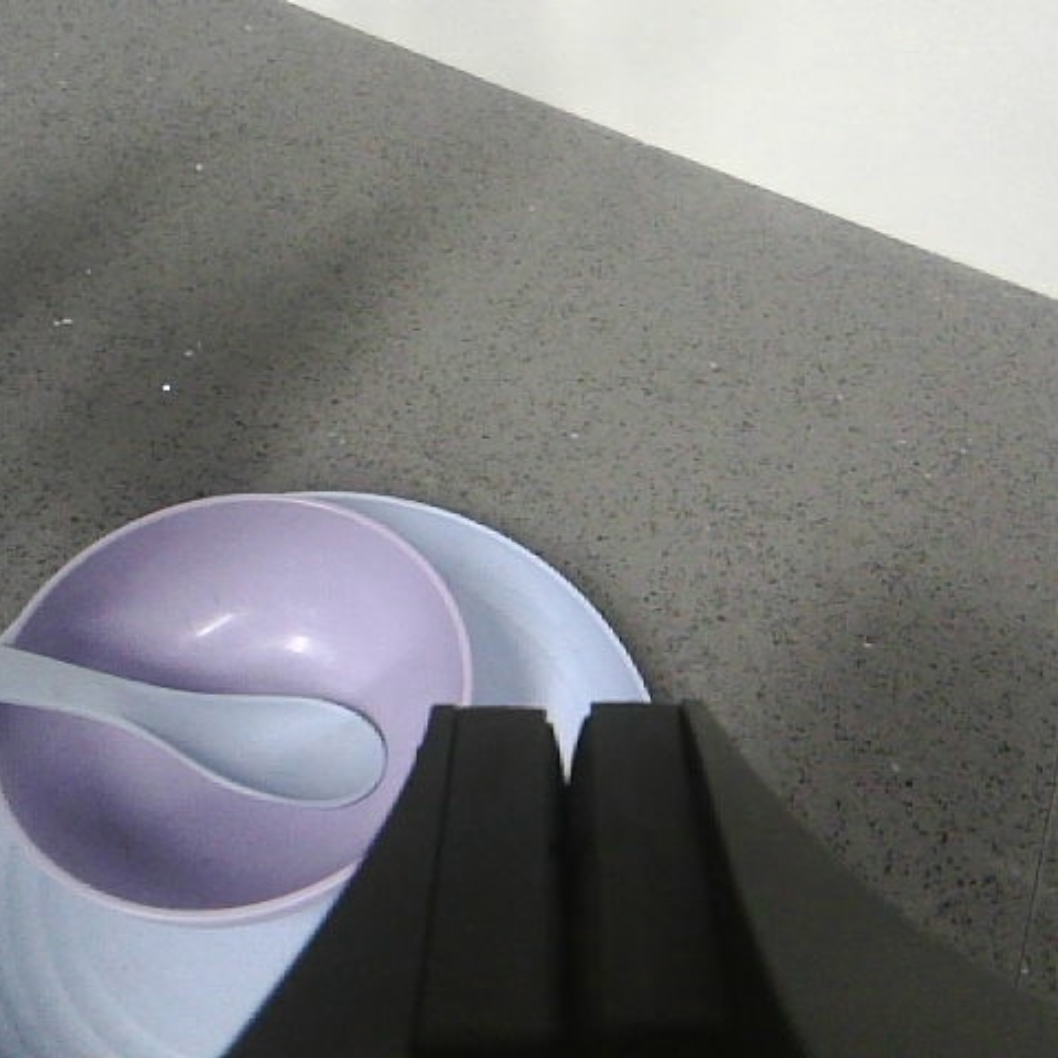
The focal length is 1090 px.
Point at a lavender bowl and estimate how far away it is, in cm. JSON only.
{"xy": [225, 594], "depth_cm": 36.4}
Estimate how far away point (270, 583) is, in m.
0.365
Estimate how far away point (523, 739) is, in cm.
10.8
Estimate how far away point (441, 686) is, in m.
0.340
